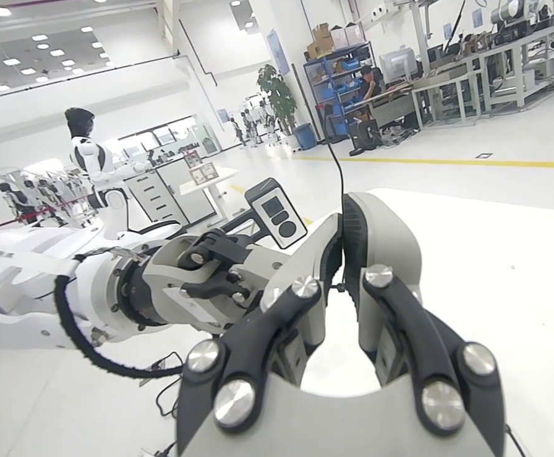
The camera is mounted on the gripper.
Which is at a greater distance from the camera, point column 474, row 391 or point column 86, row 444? Point column 86, row 444
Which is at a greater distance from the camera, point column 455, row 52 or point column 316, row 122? Point column 316, row 122
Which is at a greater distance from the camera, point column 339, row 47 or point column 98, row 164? Point column 339, row 47
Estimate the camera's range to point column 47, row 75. 6.63 m
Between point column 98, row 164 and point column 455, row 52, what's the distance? 4.52 m
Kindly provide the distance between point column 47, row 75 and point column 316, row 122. 5.60 m
